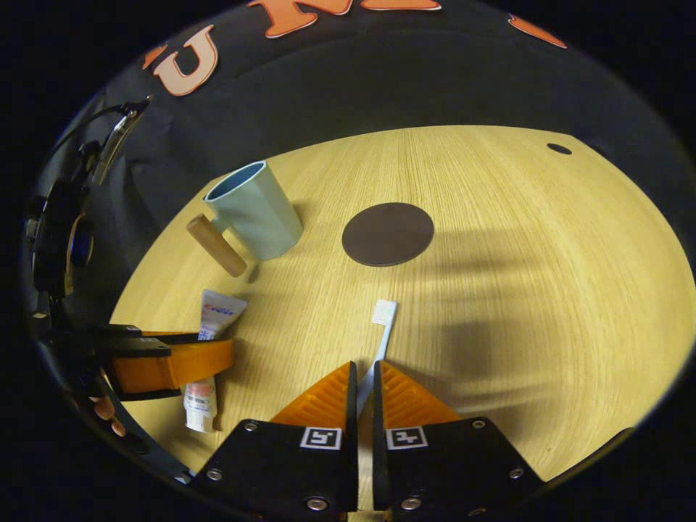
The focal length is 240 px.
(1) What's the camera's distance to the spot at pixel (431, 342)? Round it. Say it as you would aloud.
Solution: Five inches.
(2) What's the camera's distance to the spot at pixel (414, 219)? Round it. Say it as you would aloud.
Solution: Eight inches.
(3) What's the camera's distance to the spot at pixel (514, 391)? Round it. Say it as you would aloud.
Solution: Three inches.
